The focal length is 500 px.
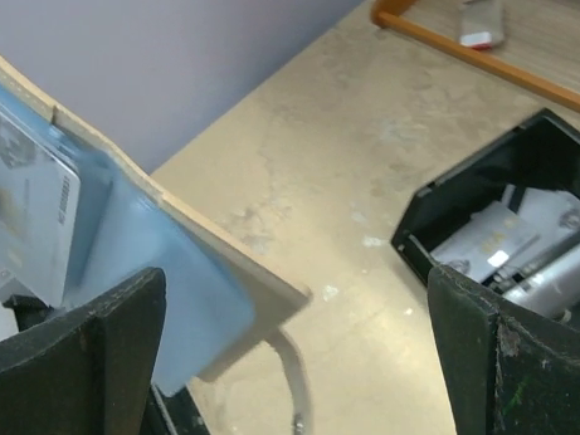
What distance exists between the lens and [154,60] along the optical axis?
0.656 metres

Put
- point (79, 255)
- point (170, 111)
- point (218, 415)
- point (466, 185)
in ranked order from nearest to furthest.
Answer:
point (79, 255) → point (466, 185) → point (218, 415) → point (170, 111)

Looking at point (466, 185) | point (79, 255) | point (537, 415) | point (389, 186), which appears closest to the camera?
point (537, 415)

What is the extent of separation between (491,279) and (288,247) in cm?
21.9

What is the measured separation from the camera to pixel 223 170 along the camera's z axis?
0.666 metres

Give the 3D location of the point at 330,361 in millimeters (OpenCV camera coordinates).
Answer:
(39, 139, 473)

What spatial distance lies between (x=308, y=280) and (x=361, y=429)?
160 mm

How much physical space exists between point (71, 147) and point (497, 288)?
322 mm

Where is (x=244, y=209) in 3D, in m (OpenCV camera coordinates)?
(-0.056, -0.010, 0.616)

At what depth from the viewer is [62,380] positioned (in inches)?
3.37

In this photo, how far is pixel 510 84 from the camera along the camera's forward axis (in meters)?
0.556

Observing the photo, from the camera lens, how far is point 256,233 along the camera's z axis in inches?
23.22

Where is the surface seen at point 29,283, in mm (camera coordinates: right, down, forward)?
(-105, 27, 200)

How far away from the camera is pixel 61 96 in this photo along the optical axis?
620 mm

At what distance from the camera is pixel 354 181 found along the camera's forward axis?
0.571m

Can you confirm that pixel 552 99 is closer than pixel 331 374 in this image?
No

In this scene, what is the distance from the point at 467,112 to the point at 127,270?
1.602ft

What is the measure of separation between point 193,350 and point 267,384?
0.340 m

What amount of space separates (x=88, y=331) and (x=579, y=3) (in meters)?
0.669

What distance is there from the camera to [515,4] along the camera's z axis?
2.010 ft

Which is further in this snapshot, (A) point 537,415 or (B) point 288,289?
(B) point 288,289

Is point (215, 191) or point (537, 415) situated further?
point (215, 191)

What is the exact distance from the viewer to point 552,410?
0.076 metres
